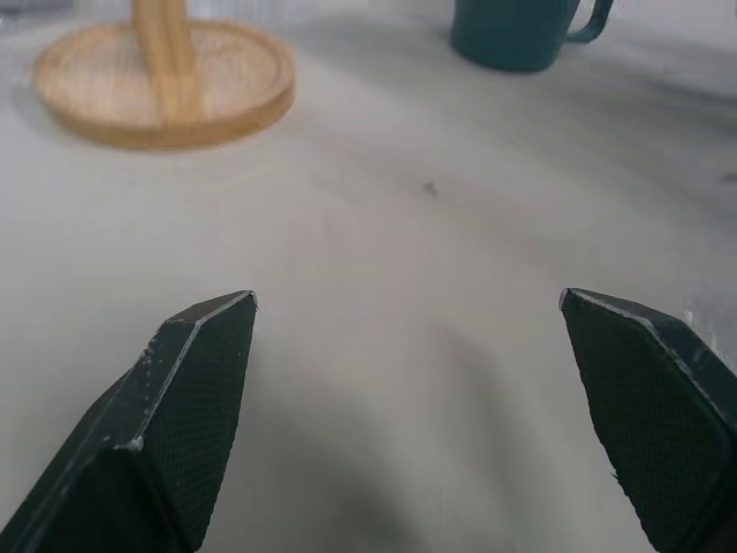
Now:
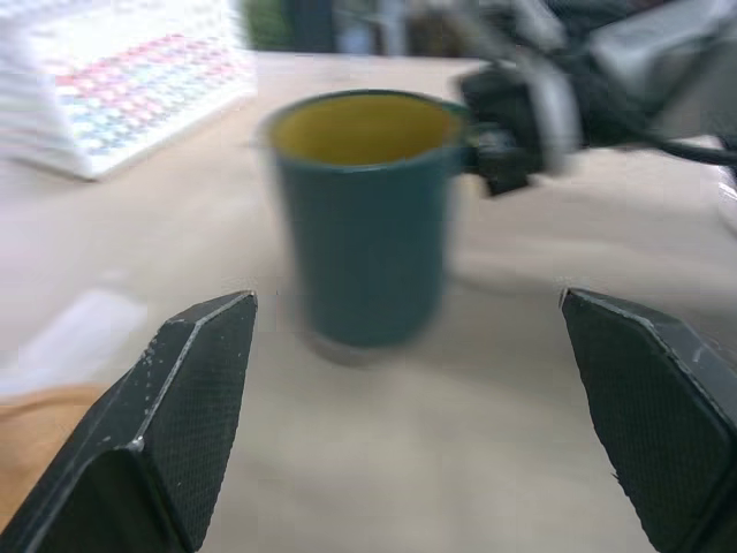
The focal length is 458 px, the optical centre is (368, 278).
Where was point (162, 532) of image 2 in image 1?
on the gripper
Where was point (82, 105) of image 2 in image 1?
out of view
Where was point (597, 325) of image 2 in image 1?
on the gripper
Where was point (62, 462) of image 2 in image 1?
on the gripper
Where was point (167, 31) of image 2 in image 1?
out of view
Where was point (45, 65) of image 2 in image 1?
out of view
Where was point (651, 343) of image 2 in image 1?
on the gripper
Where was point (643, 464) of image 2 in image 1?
on the gripper
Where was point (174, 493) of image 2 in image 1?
on the gripper
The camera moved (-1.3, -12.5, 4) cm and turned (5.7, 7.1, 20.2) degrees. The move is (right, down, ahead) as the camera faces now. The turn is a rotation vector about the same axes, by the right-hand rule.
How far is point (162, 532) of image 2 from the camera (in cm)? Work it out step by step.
In image 1: it moves with the camera, so can't triangulate
Depth by eye ≈ 6.2 cm
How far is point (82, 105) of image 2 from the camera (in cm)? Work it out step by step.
In image 1: out of view, so can't triangulate
Depth by eye ≈ 36.3 cm
